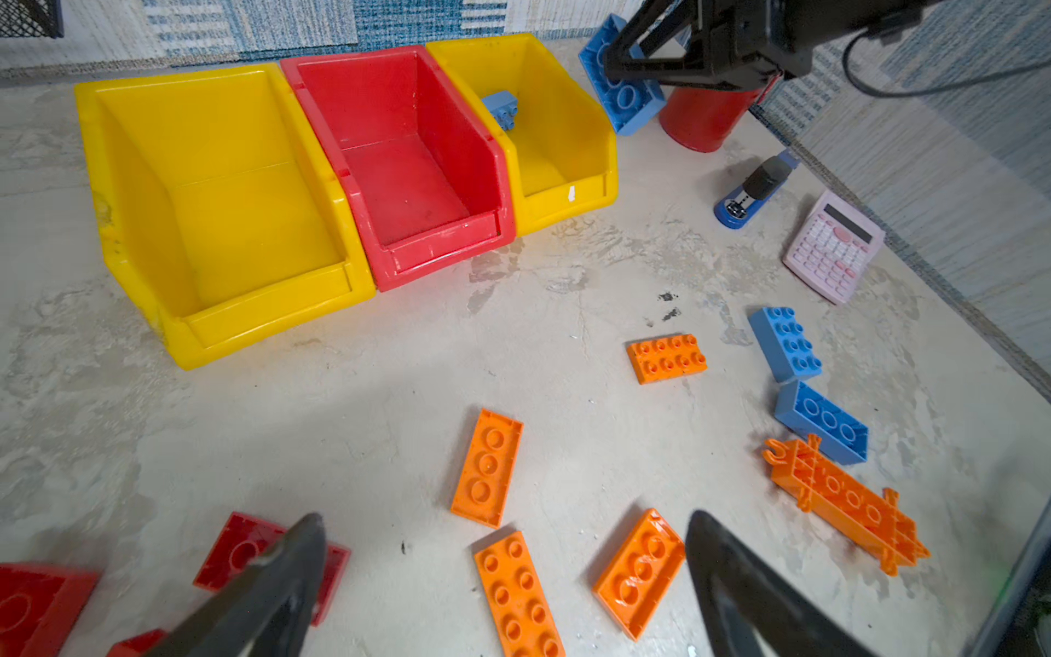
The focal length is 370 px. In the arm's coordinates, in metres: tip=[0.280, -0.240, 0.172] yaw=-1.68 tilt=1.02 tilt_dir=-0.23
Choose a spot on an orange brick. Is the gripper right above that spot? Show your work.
Orange brick: at (479, 500)
Where the gripper would land: (453, 545)
Error right in the picture ≈ 0.015 m
Error up in the picture ≈ 0.023 m
Picture right, in the arm's axes = (cos(yaw), sin(yaw)) = (cos(-1.68), sin(-1.68)) = (-0.109, -0.994)
Picture up, in the arm's axes = (-sin(yaw), cos(yaw)) = (0.994, -0.109)
Move = error right × picture right + error up × picture up = 0.015 × (-0.109, -0.994) + 0.023 × (0.994, -0.109) = (0.021, -0.017) m
New position = tip + move = (0.280, -0.240) + (0.021, -0.017) = (0.301, -0.257) m
Length of the move = √(0.021² + (-0.017)²) = 0.027 m
Lined up (within 0.02 m)? 0.027 ≥ 0.02, so no
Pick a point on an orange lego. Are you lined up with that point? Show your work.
Orange lego: at (636, 578)
Where the gripper would land: (453, 545)
Error right in the picture ≈ 0.115 m
Error up in the picture ≈ -0.018 m
Picture right, in the arm's axes = (cos(yaw), sin(yaw)) = (cos(-1.68), sin(-1.68)) = (-0.109, -0.994)
Picture up, in the arm's axes = (-sin(yaw), cos(yaw)) = (0.994, -0.109)
Move = error right × picture right + error up × picture up = 0.115 × (-0.109, -0.994) + (-0.018) × (0.994, -0.109) = (-0.030, -0.112) m
New position = tip + move = (0.280, -0.240) + (-0.030, -0.112) = (0.250, -0.352) m
Length of the move = √((-0.030)² + (-0.112)²) = 0.116 m
Lined up (within 0.02 m)? 0.116 ≥ 0.02, so no
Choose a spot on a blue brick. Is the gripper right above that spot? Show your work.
Blue brick: at (808, 414)
Where the gripper would land: (453, 545)
Error right in the picture ≈ 0.281 m
Error up in the picture ≈ 0.083 m
Picture right, in the arm's axes = (cos(yaw), sin(yaw)) = (cos(-1.68), sin(-1.68)) = (-0.109, -0.994)
Picture up, in the arm's axes = (-sin(yaw), cos(yaw)) = (0.994, -0.109)
Move = error right × picture right + error up × picture up = 0.281 × (-0.109, -0.994) + 0.083 × (0.994, -0.109) = (0.052, -0.288) m
New position = tip + move = (0.280, -0.240) + (0.052, -0.288) = (0.332, -0.528) m
Length of the move = √(0.052² + (-0.288)²) = 0.293 m
Lined up (within 0.02 m)? 0.293 ≥ 0.02, so no
